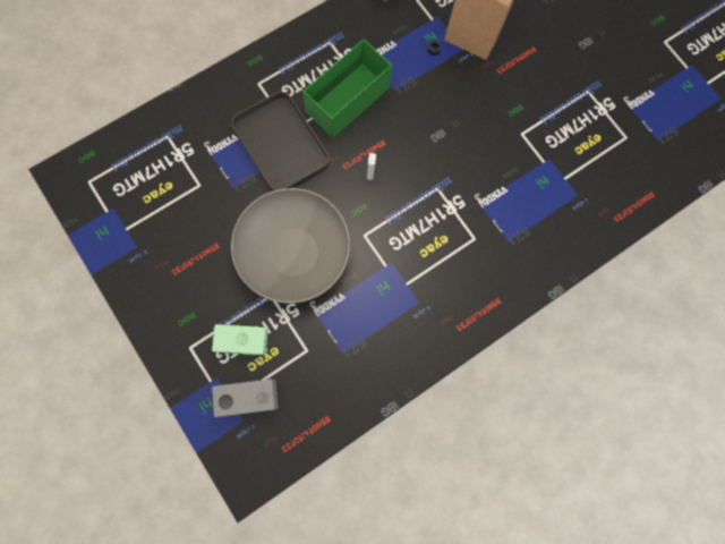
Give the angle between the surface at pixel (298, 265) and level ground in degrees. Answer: about 0 degrees
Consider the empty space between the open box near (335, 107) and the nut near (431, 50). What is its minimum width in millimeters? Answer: about 86 millimeters
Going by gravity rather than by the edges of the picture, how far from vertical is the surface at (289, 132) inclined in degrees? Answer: about 90 degrees
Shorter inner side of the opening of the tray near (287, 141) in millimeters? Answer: about 92 millimeters
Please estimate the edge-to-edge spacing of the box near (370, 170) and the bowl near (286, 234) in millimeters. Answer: about 73 millimeters
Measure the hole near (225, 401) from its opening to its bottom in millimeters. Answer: about 16 millimeters
